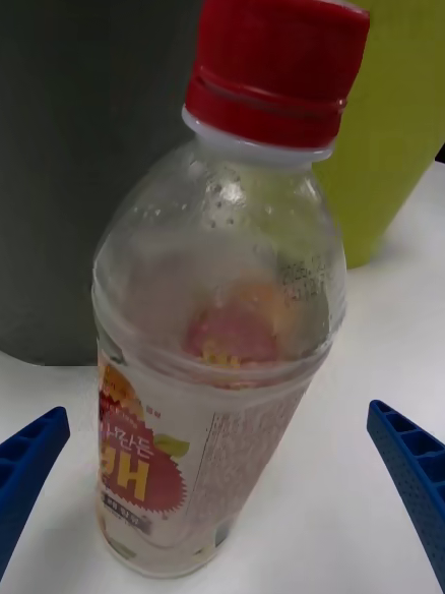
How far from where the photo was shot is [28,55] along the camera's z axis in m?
0.131

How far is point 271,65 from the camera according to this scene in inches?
2.58

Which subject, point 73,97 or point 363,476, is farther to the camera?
point 363,476

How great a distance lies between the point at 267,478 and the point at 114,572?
9.0 cm

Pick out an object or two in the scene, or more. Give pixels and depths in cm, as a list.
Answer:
- plastic bottle [218, 310]: 8.2 cm
- green bin [396, 117]: 29.1 cm
- gray bin [71, 147]: 15.6 cm

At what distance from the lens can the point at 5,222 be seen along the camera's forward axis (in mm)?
178

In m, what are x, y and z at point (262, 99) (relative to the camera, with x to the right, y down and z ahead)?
(0.007, -0.034, 0.069)

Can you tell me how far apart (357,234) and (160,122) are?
25.5cm

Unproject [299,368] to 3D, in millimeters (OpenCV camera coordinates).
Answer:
(18, 17, 94)

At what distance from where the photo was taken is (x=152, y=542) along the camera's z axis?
15.3 centimetres

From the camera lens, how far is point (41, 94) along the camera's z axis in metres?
0.140

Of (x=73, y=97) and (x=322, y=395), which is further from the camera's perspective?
(x=322, y=395)

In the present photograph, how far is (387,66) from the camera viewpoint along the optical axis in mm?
267

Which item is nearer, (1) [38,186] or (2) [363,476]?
(1) [38,186]

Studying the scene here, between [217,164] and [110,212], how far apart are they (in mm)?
117

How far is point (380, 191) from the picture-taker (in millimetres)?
339

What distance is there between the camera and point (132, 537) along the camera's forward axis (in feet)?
0.518
